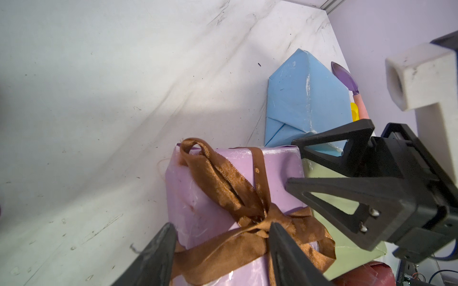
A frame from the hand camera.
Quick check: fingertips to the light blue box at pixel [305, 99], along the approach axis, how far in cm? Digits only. 15.8
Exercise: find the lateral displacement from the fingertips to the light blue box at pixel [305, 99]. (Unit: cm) 10.9 right
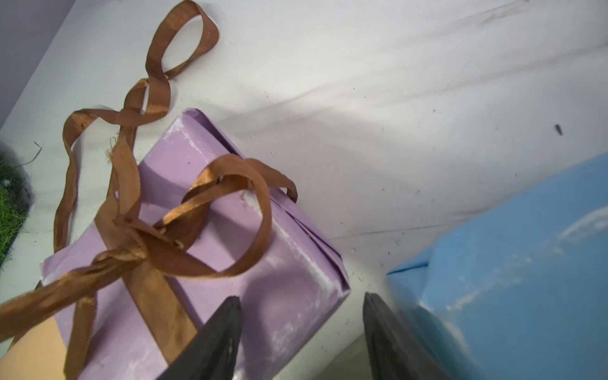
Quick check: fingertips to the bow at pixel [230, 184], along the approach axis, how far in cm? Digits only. 2.9
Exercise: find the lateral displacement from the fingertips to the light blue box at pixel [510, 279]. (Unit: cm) 7.2 right
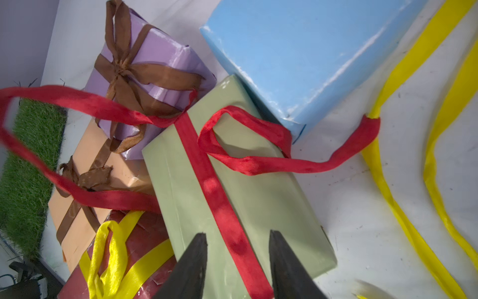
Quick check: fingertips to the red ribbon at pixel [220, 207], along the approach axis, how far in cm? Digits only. 4.7
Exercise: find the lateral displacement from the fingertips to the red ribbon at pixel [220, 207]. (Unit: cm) 1.5 left
